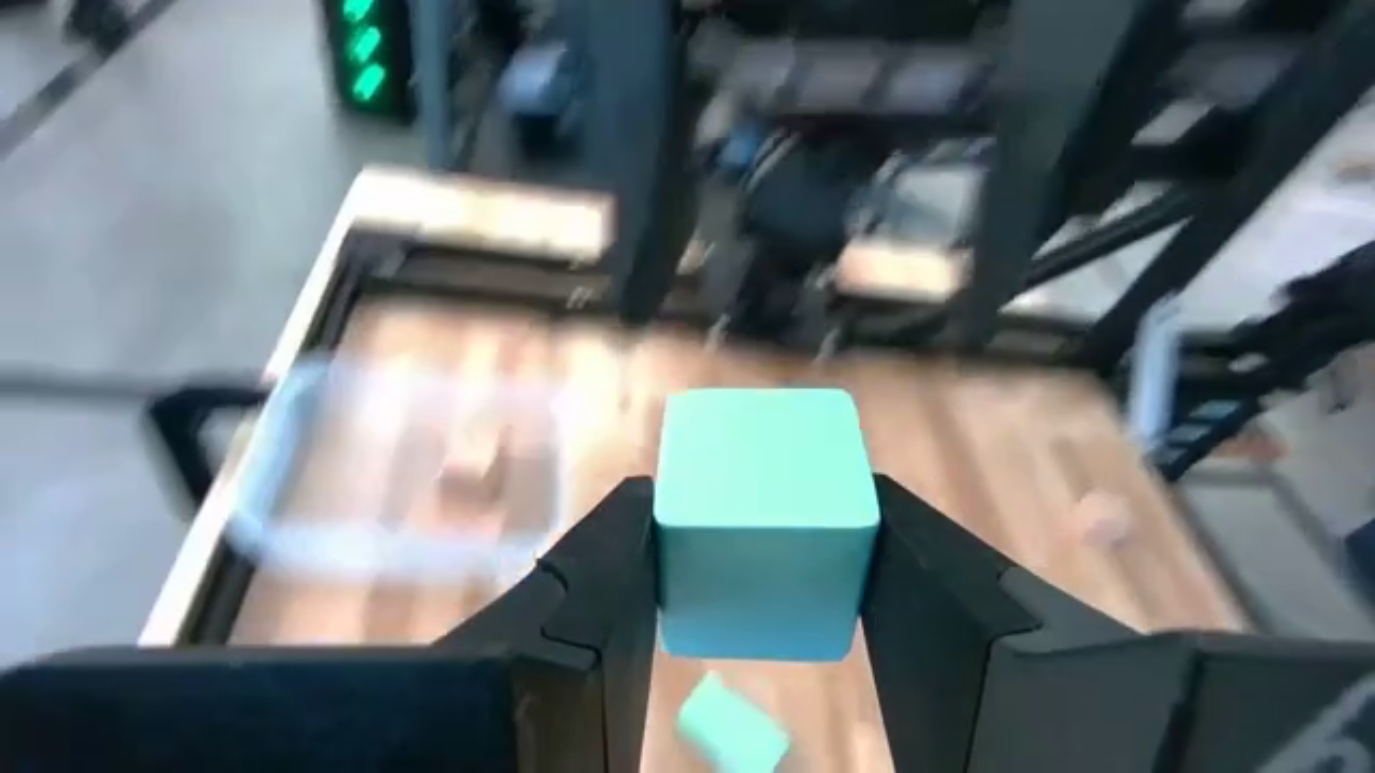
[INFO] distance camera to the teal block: 91 millimetres
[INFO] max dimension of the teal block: 41 millimetres
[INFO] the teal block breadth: 28 millimetres
